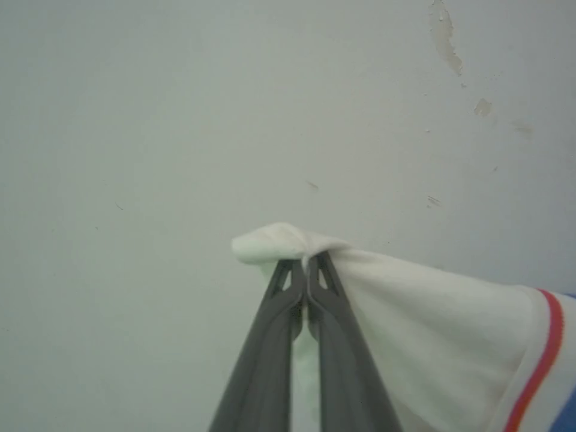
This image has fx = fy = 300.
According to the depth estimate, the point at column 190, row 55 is 11.6in from the camera.
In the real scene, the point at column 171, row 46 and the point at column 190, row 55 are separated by 0.9in, point to point.
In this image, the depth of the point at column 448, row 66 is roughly 10.5in.
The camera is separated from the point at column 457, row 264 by 10.9in.
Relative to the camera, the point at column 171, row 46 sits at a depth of 11.6in.
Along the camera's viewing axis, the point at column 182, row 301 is 12.4in out.
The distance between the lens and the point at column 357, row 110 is 11.0in.
